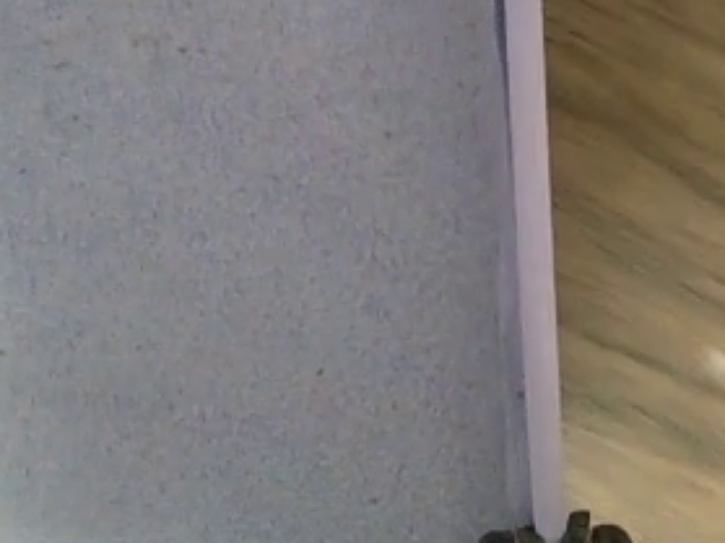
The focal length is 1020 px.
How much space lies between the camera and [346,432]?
0.098m

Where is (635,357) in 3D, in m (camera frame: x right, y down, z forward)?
(0.030, 0.009, 0.109)

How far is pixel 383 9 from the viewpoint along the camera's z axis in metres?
0.088

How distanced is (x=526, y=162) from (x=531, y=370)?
20 mm

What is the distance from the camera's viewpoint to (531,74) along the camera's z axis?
0.092 m

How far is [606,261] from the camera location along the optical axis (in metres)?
0.106

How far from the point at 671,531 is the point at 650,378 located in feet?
0.064

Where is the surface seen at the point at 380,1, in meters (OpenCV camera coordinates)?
(0.002, -0.023, 0.088)

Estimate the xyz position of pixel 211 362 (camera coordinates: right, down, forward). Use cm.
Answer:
(-1.4, 0.8, 9.9)

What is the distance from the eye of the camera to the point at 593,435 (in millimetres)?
111

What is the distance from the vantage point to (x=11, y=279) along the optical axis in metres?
0.099

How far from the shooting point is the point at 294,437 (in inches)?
3.91

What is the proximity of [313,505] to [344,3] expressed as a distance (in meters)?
0.047

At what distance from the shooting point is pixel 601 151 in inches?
4.02

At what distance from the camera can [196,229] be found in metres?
0.095

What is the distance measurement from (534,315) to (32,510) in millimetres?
51
